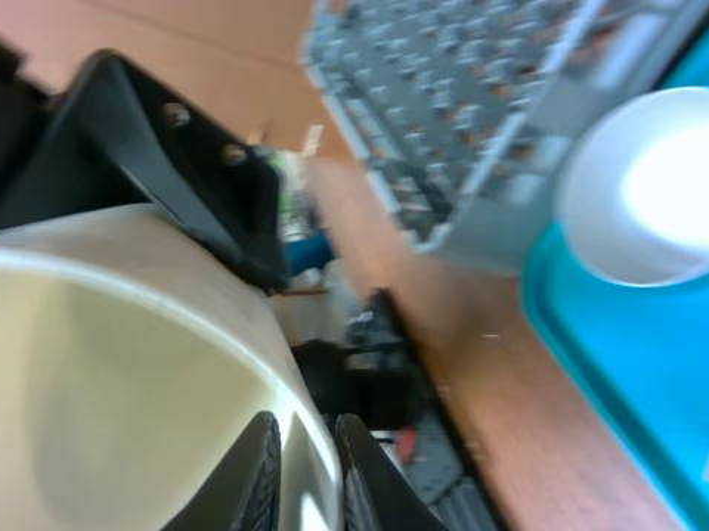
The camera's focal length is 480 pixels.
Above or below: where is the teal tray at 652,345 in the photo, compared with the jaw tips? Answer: above
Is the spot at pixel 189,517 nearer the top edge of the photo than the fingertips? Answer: no
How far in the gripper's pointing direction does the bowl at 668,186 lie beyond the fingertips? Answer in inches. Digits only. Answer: 9.2
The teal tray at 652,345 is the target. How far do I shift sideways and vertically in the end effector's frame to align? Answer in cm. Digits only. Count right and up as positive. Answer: [22.9, -10.9]
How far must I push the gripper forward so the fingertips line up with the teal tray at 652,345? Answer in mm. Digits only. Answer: 193
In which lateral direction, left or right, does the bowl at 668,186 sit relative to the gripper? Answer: right
